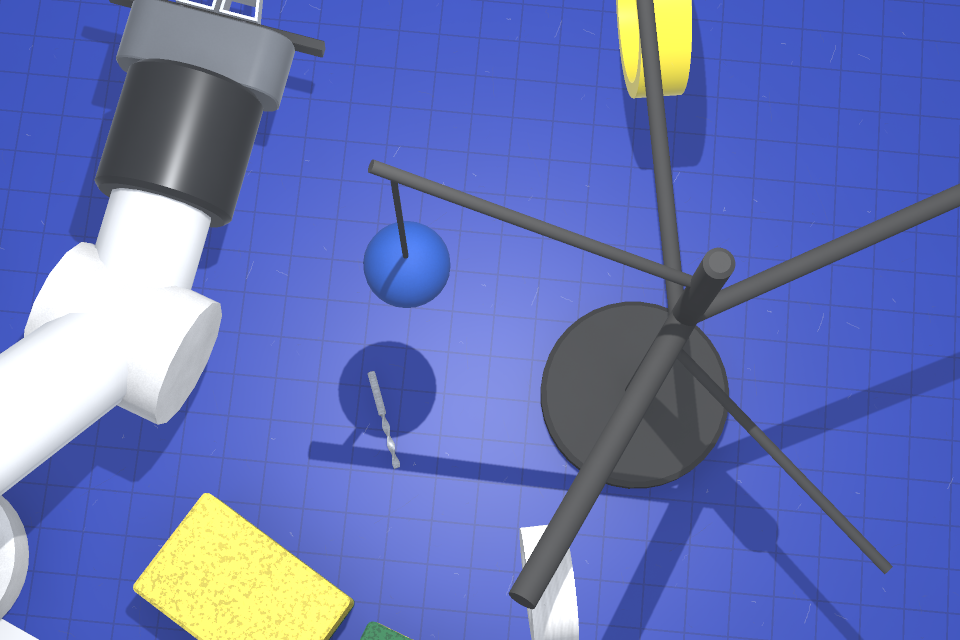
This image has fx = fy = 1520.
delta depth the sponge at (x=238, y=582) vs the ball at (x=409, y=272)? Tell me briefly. About 5.6 inches.
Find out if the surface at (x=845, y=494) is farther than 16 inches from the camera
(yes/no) yes
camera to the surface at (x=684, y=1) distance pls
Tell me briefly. Looks like 28.2 inches.
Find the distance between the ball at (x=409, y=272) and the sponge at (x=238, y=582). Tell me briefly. Just about 9.3 inches.
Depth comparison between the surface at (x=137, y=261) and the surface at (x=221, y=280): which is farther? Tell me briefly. It would be the surface at (x=221, y=280).
